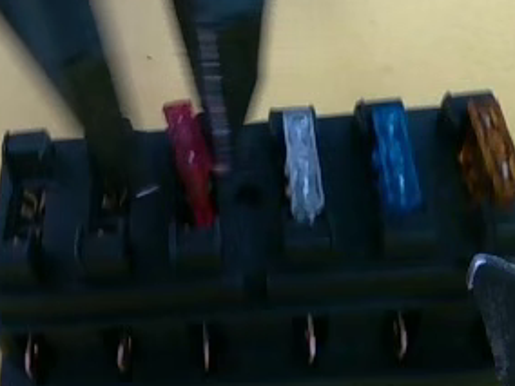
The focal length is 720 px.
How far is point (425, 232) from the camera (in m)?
0.110
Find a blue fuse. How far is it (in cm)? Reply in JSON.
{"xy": [392, 158], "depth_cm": 11.5}
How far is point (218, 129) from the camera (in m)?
0.110
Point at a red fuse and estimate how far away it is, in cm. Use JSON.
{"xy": [191, 154], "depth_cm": 11.4}
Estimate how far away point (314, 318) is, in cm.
11.8
